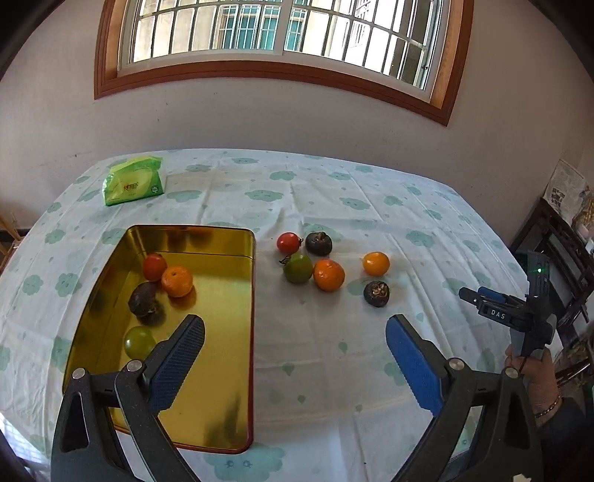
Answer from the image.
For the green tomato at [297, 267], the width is 3.4 cm.
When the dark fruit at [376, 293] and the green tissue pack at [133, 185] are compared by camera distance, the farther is the green tissue pack.
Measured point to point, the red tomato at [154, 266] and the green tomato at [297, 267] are 17.4 cm apart.
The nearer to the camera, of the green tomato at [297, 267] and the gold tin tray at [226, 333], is the gold tin tray.
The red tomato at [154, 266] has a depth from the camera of 23.4 cm.
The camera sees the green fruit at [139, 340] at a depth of 16.3 cm.
